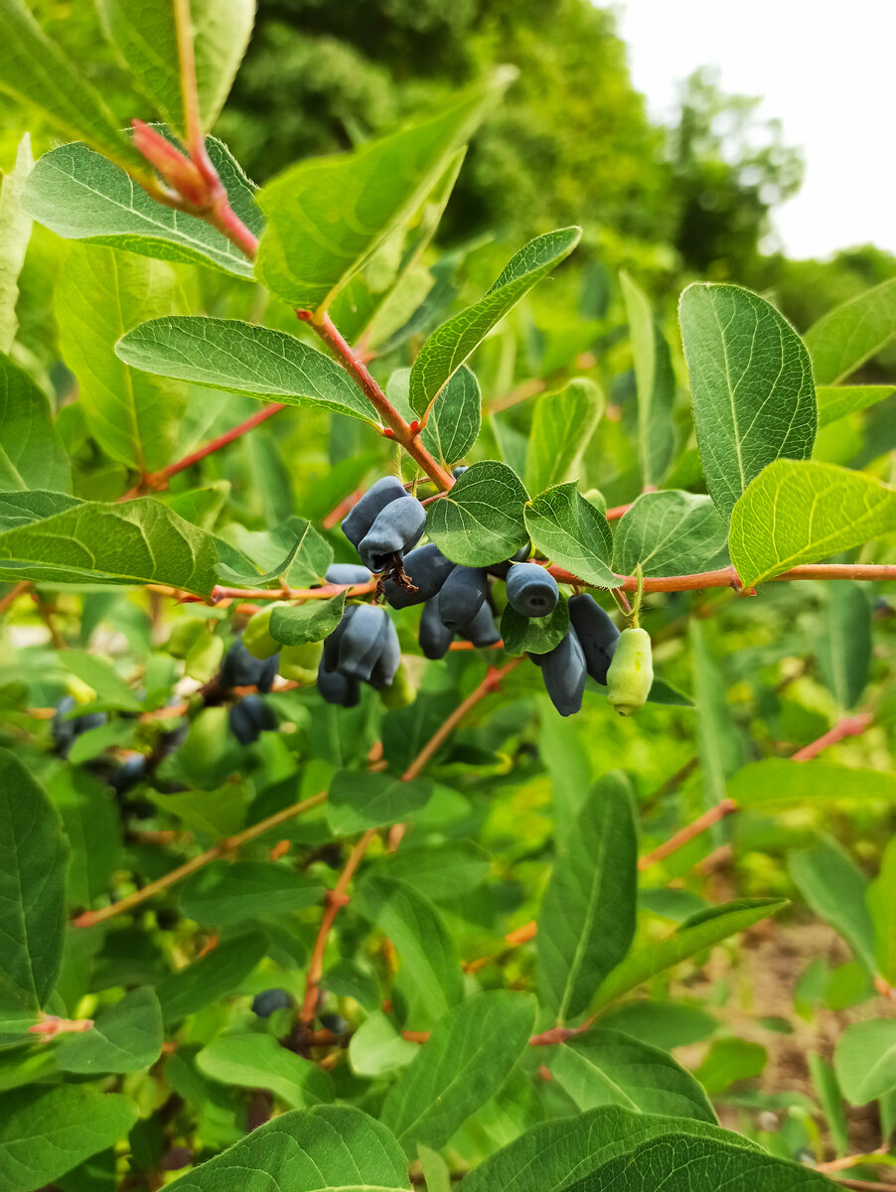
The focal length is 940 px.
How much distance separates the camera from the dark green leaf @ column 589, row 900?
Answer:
approximately 22.9 centimeters
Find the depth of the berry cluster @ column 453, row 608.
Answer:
approximately 17.2 centimeters
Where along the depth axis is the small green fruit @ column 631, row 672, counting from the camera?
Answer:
approximately 17.0 centimeters
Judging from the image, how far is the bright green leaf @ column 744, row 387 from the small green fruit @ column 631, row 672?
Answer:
approximately 5.8 centimeters
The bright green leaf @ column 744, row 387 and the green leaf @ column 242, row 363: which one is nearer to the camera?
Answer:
the green leaf
